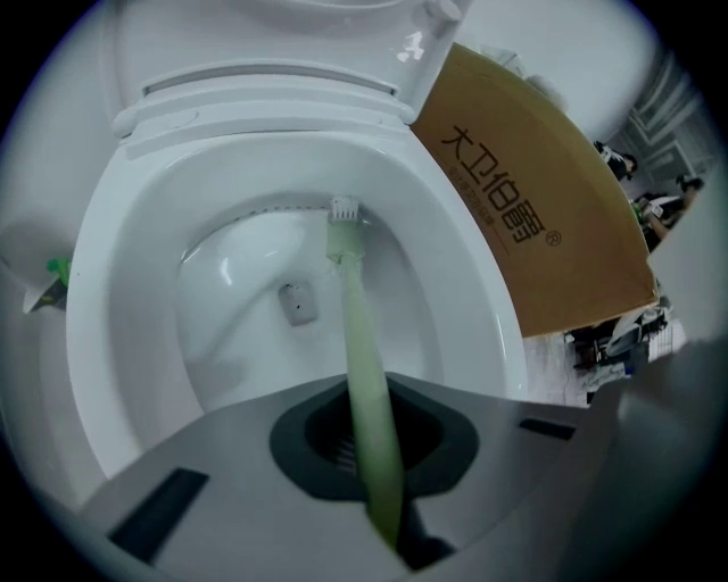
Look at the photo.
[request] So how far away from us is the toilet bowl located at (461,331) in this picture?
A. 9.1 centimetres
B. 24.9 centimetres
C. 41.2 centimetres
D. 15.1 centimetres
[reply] D.
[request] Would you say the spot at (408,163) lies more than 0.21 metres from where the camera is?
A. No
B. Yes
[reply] A.
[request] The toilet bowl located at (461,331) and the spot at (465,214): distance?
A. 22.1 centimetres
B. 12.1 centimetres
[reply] B.
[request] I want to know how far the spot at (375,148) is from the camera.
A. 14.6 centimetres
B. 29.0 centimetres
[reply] A.
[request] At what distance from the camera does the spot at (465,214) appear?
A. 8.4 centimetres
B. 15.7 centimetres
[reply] B.
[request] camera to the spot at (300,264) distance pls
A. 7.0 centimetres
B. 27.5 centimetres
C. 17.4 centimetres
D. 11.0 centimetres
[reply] B.
